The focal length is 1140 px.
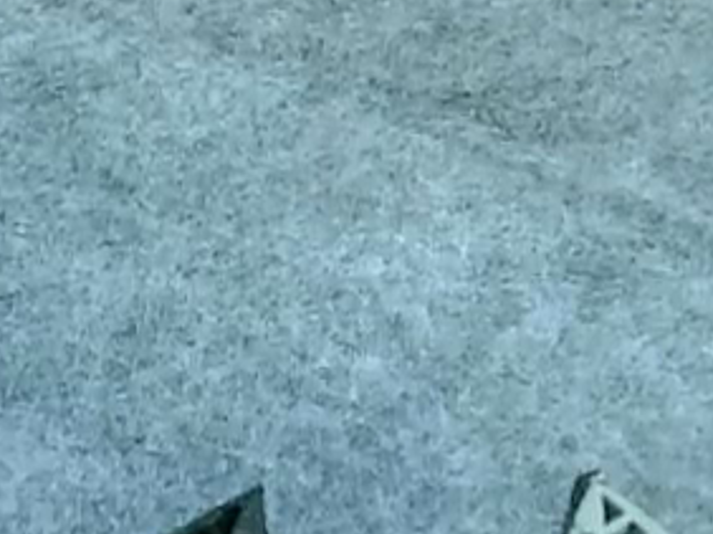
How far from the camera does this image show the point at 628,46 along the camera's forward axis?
0.208m

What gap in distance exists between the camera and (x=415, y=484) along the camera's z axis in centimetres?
16.9

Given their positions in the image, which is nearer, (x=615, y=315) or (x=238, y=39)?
(x=615, y=315)

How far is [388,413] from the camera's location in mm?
176

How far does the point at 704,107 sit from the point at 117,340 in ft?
0.352

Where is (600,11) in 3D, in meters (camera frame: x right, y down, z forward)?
(0.044, -0.046, 0.213)

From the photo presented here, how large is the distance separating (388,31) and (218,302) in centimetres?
6.3

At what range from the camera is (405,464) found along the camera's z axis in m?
0.171

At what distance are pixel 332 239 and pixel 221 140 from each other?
31mm

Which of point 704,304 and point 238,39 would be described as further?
point 238,39

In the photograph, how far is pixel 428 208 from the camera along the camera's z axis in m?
0.195

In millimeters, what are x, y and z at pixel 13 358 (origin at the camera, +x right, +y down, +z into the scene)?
(-58, 15, 190)

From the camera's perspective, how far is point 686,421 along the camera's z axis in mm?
170

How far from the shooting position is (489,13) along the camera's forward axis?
21.6 centimetres

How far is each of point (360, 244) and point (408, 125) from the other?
1.02 inches

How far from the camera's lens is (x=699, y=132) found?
19.7 cm

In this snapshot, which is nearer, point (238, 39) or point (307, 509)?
point (307, 509)

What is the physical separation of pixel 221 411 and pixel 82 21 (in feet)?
0.302

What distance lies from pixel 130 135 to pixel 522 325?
82mm

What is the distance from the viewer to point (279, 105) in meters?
0.211

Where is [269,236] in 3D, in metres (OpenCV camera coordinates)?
(-0.015, -0.005, 0.196)
